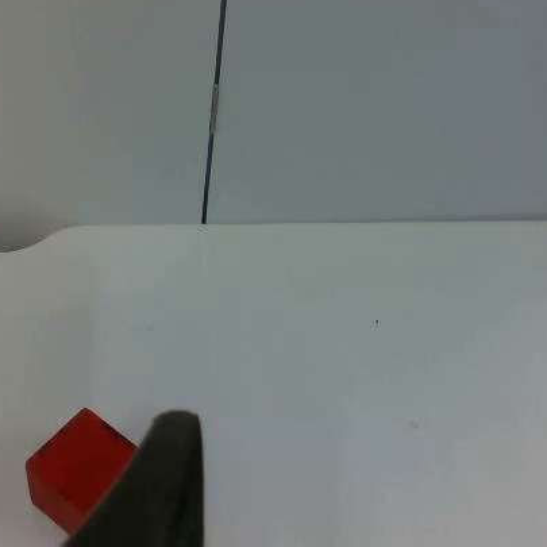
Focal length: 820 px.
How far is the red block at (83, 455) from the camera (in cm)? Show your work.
True size ~ 6.4 cm
Edge pixels: (41, 509), (108, 424)
Size in pixels = sqrt((108 - 41)**2 + (509 - 424)**2) = 108 px
Distance from the camera = focal length * true size / size in pixels = 820 * 6.4 / 108 = 48.6 cm
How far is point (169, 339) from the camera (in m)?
0.614
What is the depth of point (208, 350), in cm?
61.0
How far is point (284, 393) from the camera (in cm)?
58.9
